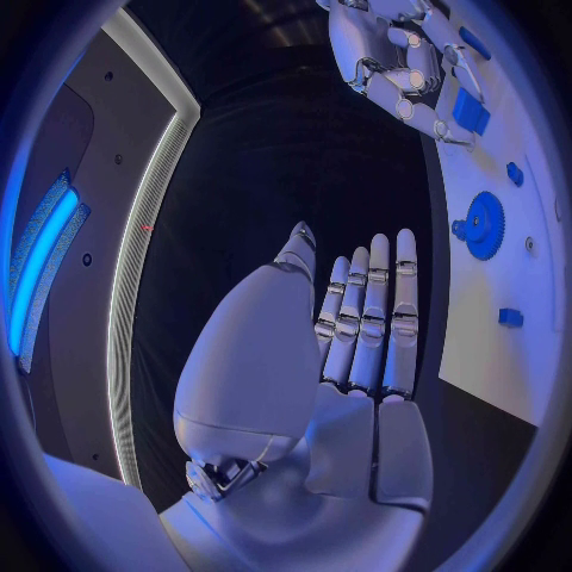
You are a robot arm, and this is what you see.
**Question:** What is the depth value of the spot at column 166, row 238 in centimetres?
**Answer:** Looking through the camera, the spot at column 166, row 238 is about 92.0 centimeters away.

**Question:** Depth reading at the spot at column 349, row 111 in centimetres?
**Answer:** Relative to the camera, the spot at column 349, row 111 sits at a depth of 62.6 centimeters.

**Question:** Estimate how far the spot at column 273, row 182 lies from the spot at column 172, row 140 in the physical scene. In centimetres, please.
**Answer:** A straight line from the spot at column 172, row 140 to the spot at column 273, row 182 would be 129.7 centimeters long.

